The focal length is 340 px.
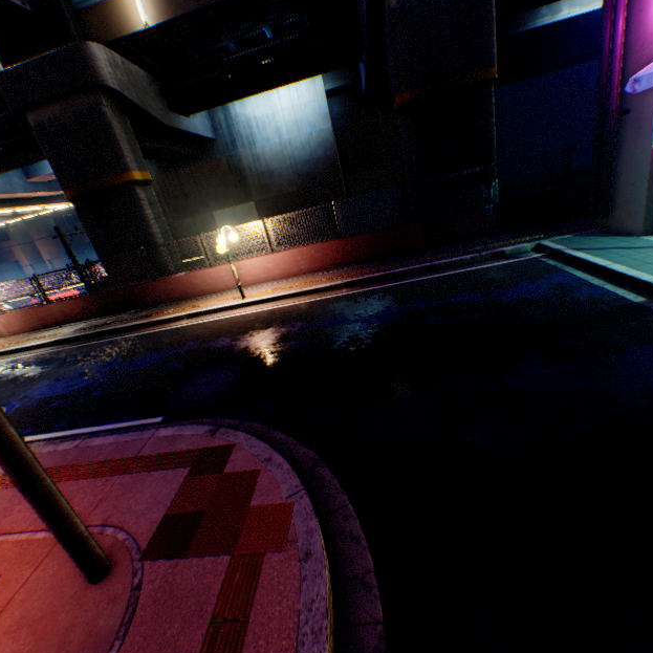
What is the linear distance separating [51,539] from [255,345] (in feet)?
16.2

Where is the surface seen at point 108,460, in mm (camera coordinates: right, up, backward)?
(-3161, -1939, -4844)

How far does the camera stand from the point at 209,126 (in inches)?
791

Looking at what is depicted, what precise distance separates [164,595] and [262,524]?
952 mm

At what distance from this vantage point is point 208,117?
20.2m

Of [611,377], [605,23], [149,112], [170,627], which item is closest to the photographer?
[170,627]

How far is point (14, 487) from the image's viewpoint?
4.77m

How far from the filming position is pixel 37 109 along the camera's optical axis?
12.4 m

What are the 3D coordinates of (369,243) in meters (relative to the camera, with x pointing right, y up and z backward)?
(1.52, 2.96, -11.93)

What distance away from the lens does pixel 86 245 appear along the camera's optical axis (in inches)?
2391

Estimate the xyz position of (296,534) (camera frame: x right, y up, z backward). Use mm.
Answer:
(-288, -1940, -3153)

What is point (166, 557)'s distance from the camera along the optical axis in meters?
3.23

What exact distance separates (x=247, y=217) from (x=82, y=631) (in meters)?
22.6

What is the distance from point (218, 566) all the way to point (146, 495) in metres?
1.58

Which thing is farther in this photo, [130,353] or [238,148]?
[238,148]

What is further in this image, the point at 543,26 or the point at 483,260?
the point at 543,26

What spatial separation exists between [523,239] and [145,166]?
48.6 feet

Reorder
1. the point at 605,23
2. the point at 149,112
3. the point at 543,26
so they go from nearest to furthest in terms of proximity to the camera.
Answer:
the point at 605,23 < the point at 149,112 < the point at 543,26

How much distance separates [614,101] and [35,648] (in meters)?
13.1

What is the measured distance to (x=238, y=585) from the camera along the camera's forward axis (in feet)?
9.33

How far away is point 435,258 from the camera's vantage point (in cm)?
1064

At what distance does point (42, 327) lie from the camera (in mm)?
14417

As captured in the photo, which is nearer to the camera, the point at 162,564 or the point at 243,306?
the point at 162,564
